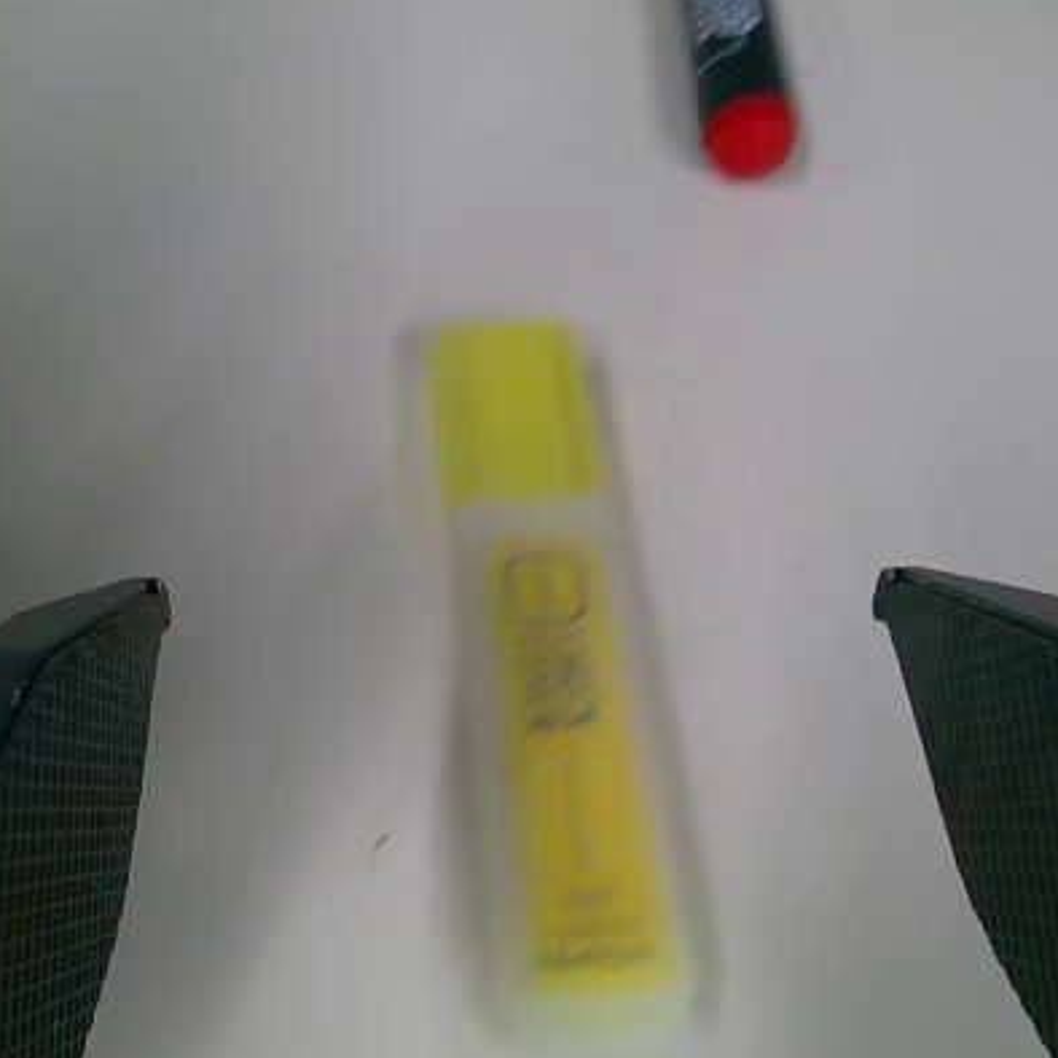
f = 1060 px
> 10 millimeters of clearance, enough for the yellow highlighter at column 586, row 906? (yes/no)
No.
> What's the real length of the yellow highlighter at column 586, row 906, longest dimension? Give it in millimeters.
It comes to about 122 millimeters.
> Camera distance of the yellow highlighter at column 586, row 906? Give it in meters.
Around 0.149 meters.
